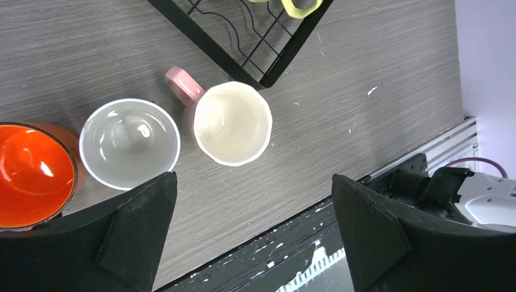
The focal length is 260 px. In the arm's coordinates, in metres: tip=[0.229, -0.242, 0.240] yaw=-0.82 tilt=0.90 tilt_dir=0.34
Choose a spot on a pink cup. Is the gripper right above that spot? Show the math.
Pink cup: pixel (226, 114)
Spot straight below the gripper: (179, 150)
Offset right in the image ≈ 0.054 m
Offset up in the image ≈ 0.048 m
Image right, in the arm's axes = (cos(yaw), sin(yaw)) = (cos(-0.82), sin(-0.82)) = (0.682, -0.731)
Image up, in the arm's axes = (-sin(yaw), cos(yaw)) = (0.731, 0.682)
Move = offset right * image right + offset up * image up = 0.054 * (0.682, -0.731) + 0.048 * (0.731, 0.682) = (0.072, -0.007) m
New position = tip + move = (0.229, -0.242) + (0.072, -0.007) = (0.301, -0.249) m
Length of the move = sqrt(0.072^2 + (-0.007)^2) = 0.072 m
Lined up (within 0.02 m)? 0.072 >= 0.02, so no
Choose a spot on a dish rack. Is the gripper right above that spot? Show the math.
Dish rack: pixel (244, 31)
Spot straight below the gripper: (179, 150)
Offset right in the image ≈ 0.082 m
Offset up in the image ≈ 0.159 m
Image right, in the arm's axes = (cos(yaw), sin(yaw)) = (cos(-0.82), sin(-0.82)) = (0.682, -0.731)
Image up, in the arm's axes = (-sin(yaw), cos(yaw)) = (0.731, 0.682)
Move = offset right * image right + offset up * image up = 0.082 * (0.682, -0.731) + 0.159 * (0.731, 0.682) = (0.172, 0.048) m
New position = tip + move = (0.229, -0.242) + (0.172, 0.048) = (0.401, -0.194) m
Length of the move = sqrt(0.172^2 + 0.048^2) = 0.179 m
Lined up (within 0.02 m)? 0.179 >= 0.02, so no
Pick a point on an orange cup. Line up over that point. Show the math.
Orange cup: pixel (42, 168)
Spot straight below the gripper: (179, 150)
Offset right in the image ≈ -0.147 m
Offset up in the image ≈ -0.014 m
Image right, in the arm's axes = (cos(yaw), sin(yaw)) = (cos(-0.82), sin(-0.82)) = (0.682, -0.731)
Image up, in the arm's axes = (-sin(yaw), cos(yaw)) = (0.731, 0.682)
Move = offset right * image right + offset up * image up = -0.147 * (0.682, -0.731) + (-0.014) * (0.731, 0.682) = (-0.110, 0.098) m
New position = tip + move = (0.229, -0.242) + (-0.110, 0.098) = (0.119, -0.144) m
Length of the move = sqrt((-0.110)^2 + 0.098^2) = 0.147 m
Lined up before the move (within 0.02 m)? 0.147 >= 0.02, so no
